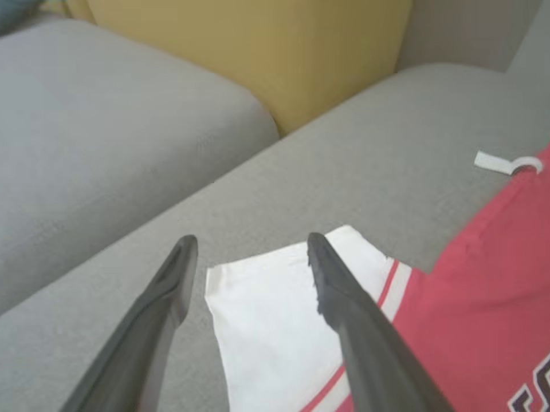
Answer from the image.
(1) From the camera, how far is point x=200, y=344 (centimeters)? Roughly is fine.
Solution: I'd say 19 centimetres.
(2) Give an estimate of the distance between point x=200, y=344 and point x=344, y=51. Report lengths in centimeters. Roughly is fine.
Solution: Just about 50 centimetres.
(3) Which lies at the greater depth: point x=448, y=167 or point x=34, y=397?
Solution: Point x=448, y=167 is further away.
(4) How much distance separates the camera from point x=344, y=51 (centimeters)? Roughly is fine.
Solution: About 49 centimetres.
(5) What's the distance to point x=192, y=85 from the camera position (centimeters)? Roughly is fine.
Solution: The camera is 53 centimetres from point x=192, y=85.
(6) Find the distance between point x=101, y=80 and the camera. Report lengths in centimeters. Roughly is fine.
Solution: Maybe 53 centimetres.
(7) dist point x=448, y=167 to point x=260, y=61 (centimeters)? Roughly is fine.
Solution: I'd say 39 centimetres.
